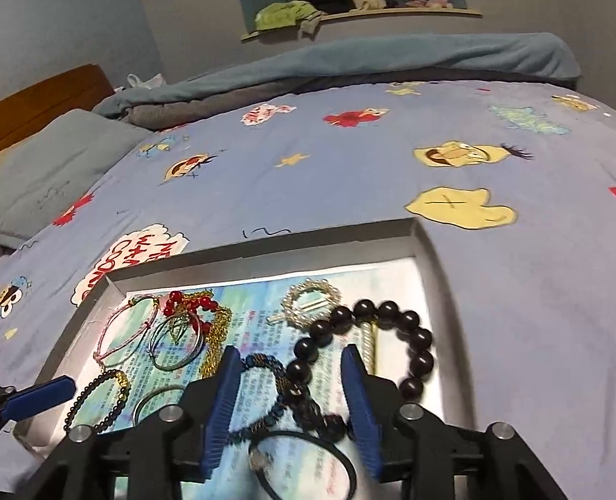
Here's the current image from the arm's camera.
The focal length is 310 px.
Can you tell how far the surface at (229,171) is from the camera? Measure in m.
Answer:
0.485
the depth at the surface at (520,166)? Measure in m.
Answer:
0.297
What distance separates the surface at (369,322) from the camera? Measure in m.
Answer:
0.184
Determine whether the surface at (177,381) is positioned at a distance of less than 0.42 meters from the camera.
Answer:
yes
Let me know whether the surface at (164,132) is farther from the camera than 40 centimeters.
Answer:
yes
